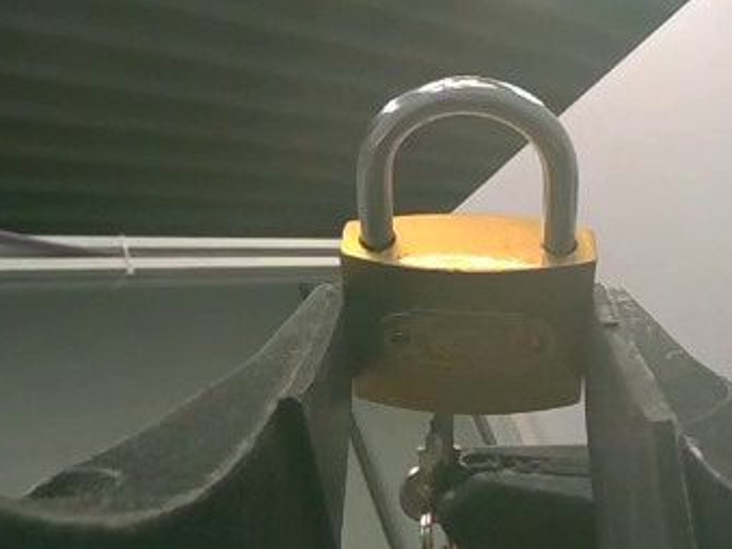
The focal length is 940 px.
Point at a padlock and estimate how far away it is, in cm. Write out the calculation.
Position in the image: (465, 284)
Endpoints: (468, 78), (468, 413)
Span in pixels = 413 - 78 = 335 px
Physical span ≈ 5.0 cm
Depth = focal length * physical span / span in pixels = 940 * 5.0 / 335 = 14.0 cm
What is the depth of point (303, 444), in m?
0.089
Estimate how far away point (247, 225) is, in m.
3.681
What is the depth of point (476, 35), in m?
3.287
